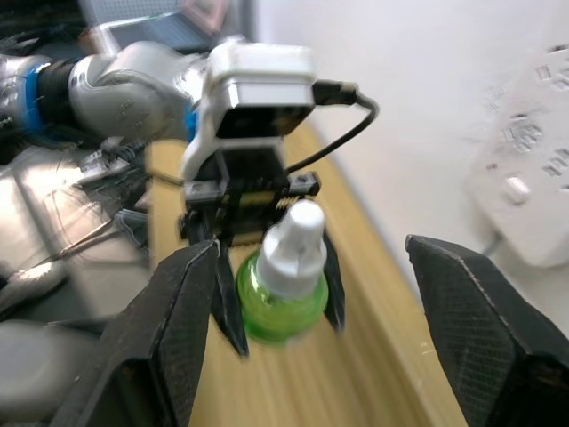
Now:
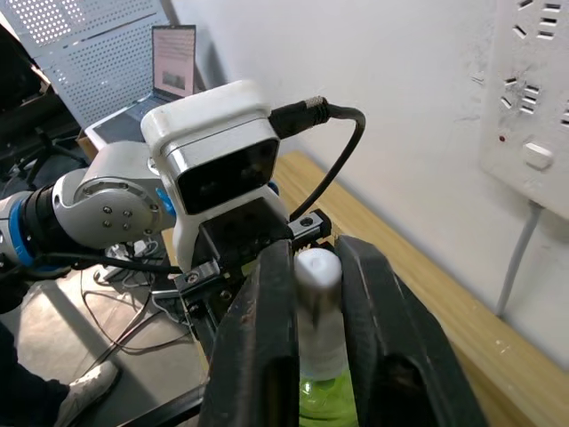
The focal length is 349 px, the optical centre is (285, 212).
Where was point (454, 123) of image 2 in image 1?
[456, 139]
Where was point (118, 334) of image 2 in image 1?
[78, 239]
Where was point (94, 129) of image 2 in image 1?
[110, 28]
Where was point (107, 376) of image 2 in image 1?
[56, 275]
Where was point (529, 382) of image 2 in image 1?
[437, 382]
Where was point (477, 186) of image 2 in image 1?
[456, 203]
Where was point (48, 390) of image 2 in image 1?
out of view
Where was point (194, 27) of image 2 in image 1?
out of view
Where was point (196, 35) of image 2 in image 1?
out of view
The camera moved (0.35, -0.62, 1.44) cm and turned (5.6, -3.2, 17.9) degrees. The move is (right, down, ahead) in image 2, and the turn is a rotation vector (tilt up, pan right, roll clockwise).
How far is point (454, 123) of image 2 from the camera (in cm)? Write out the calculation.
Same point in image 1: (456, 139)
Lens distortion: small
Without the rotation = (456, 139) rotated by (-5.6, 3.2, -17.9) degrees = (450, 120)
Disparity in x = 450 - 454 = -4 px, too small to triangulate
Depth ≈ 29.8 cm
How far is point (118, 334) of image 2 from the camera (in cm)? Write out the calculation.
Same point in image 1: (78, 239)
Lens distortion: small
Without the rotation = (78, 239) rotated by (-5.6, 3.2, -17.9) degrees = (122, 331)
Disparity in x = 122 - 118 = 4 px, too small to triangulate
Depth ≈ 108.7 cm
